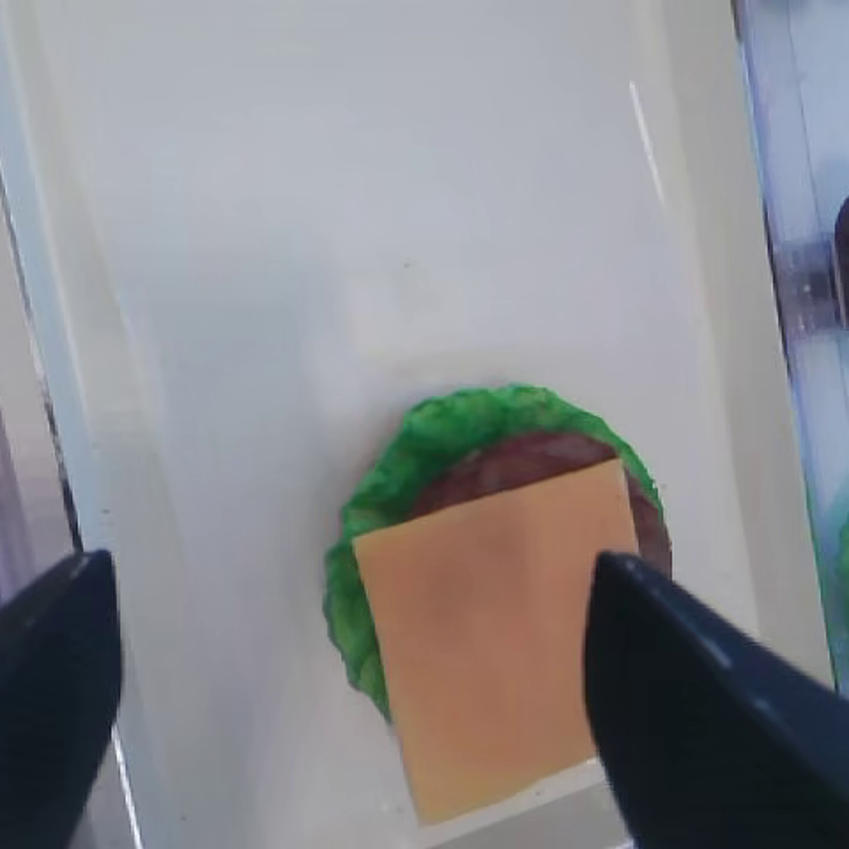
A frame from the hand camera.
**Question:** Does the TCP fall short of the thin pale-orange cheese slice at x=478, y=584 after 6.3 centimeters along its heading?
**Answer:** Yes.

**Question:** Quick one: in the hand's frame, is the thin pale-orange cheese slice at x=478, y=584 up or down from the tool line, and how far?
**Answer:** 0.072 meters down.

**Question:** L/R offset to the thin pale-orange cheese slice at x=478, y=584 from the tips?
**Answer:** 0.037 meters right.

